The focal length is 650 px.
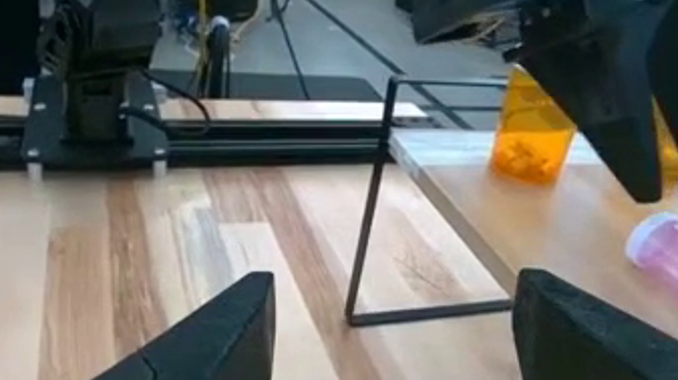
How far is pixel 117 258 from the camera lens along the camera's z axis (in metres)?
0.485

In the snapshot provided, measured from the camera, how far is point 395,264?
0.533m

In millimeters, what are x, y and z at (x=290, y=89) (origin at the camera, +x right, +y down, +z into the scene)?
(-235, -488, 3163)

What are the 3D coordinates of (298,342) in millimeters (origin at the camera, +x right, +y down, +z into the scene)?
(-27, 102, 434)

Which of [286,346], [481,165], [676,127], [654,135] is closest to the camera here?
[654,135]

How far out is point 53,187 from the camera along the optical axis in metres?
0.558

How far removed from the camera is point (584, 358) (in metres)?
0.081

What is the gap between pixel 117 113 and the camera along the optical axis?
59.3 cm

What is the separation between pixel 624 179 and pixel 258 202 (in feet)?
1.252

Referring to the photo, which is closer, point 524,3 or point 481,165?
point 524,3

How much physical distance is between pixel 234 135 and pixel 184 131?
52 mm

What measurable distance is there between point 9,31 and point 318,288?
656mm

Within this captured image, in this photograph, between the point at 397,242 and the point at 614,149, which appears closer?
the point at 614,149

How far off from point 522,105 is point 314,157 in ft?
1.172

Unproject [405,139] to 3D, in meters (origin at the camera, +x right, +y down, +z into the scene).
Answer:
(0.039, -0.029, 0.380)

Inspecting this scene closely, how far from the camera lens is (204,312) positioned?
8.6cm

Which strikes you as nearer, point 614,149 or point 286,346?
point 614,149

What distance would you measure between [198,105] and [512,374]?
454mm

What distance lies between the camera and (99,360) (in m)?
0.391

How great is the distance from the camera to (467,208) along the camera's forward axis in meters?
0.319

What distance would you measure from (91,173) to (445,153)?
35.8cm

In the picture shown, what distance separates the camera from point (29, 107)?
2.258ft

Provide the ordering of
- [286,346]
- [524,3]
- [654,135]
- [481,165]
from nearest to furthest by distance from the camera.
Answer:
[524,3] → [654,135] → [481,165] → [286,346]
